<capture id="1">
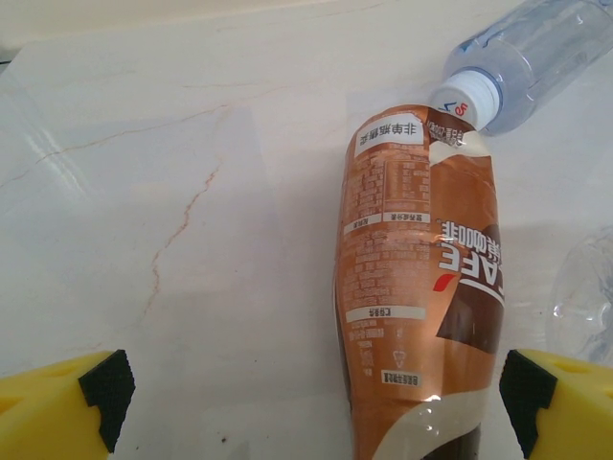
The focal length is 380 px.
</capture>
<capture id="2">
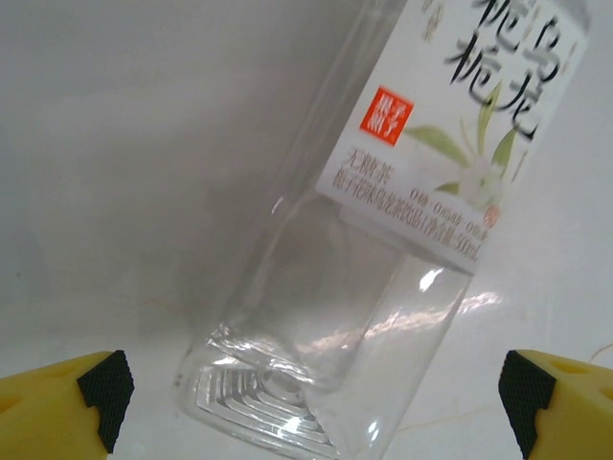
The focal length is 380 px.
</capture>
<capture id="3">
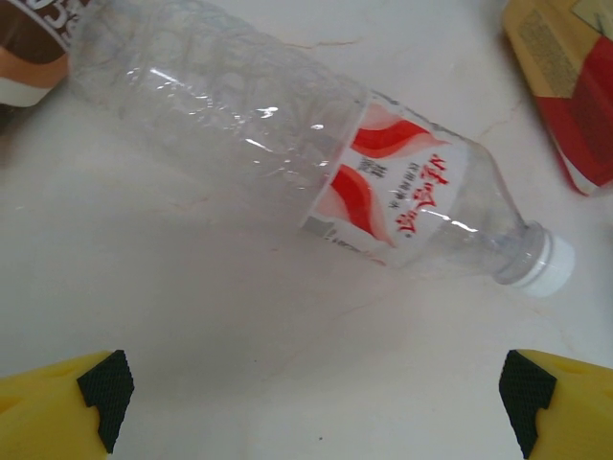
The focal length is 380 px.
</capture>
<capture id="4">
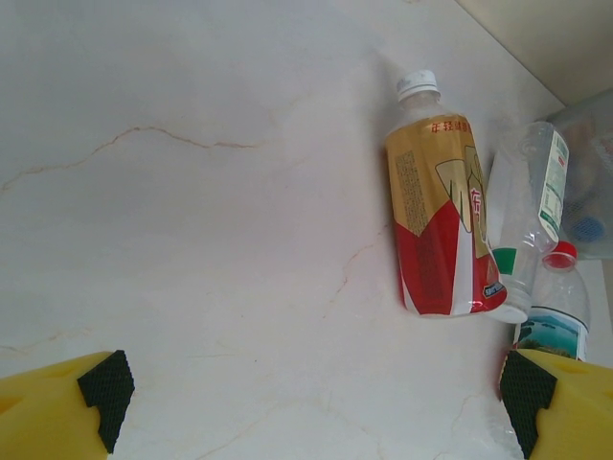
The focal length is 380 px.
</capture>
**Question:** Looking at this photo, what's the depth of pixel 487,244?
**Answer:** 0.261 m

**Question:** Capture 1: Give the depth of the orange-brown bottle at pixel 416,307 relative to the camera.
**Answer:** 0.108 m

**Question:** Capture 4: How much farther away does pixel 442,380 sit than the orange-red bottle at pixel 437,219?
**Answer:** 0.046 m

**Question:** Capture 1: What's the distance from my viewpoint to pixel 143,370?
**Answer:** 0.157 m

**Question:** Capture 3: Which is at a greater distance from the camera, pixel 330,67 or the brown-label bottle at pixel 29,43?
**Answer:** Pixel 330,67

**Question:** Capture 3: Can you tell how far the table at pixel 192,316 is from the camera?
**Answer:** 0.167 m

